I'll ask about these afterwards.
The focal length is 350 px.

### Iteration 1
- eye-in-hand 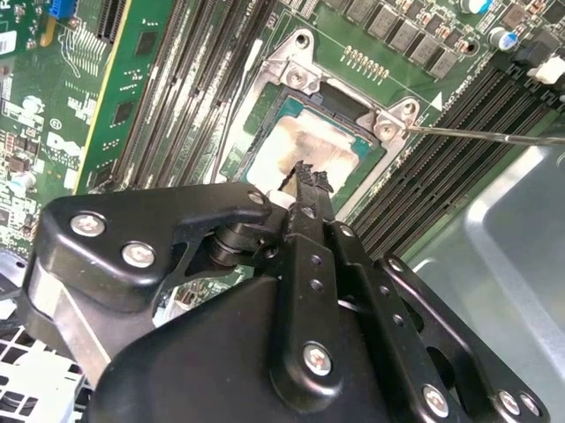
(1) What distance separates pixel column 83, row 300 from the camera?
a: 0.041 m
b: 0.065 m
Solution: b
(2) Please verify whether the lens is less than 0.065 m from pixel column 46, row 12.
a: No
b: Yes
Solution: a
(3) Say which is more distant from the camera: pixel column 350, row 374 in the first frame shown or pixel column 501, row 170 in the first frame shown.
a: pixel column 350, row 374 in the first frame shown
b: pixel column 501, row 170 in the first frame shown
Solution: b

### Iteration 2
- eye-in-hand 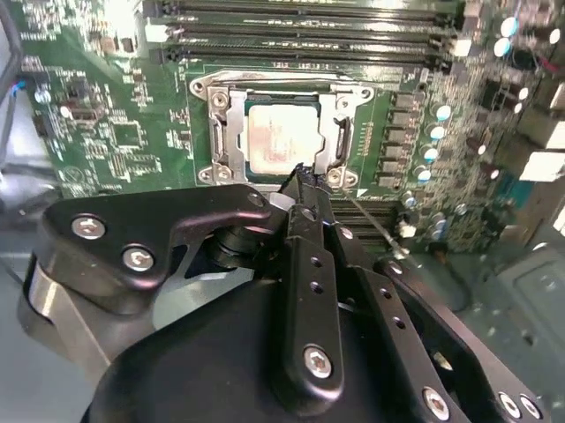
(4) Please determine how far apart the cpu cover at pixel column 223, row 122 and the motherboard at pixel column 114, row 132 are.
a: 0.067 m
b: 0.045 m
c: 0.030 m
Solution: a
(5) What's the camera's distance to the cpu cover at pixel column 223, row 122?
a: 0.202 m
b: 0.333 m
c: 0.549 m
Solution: a
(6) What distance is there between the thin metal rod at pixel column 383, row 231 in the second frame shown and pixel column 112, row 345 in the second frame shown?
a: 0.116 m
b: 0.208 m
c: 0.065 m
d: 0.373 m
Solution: b
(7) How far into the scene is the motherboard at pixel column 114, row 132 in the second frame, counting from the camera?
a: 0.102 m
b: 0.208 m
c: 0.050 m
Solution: b
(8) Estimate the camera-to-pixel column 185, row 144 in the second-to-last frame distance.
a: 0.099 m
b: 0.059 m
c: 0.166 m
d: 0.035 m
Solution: c
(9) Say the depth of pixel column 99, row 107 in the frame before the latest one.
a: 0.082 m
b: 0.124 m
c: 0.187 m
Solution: b
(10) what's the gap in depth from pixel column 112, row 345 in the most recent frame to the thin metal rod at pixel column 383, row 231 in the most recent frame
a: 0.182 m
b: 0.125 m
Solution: a
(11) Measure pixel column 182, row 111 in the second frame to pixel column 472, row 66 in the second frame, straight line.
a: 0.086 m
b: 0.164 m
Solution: b
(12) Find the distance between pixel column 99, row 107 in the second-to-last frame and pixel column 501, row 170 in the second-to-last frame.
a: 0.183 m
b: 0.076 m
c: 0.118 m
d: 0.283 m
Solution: a
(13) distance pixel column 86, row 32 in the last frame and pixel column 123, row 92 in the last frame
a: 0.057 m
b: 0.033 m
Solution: b
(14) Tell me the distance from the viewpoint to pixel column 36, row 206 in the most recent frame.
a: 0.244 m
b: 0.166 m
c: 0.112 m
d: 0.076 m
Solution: a
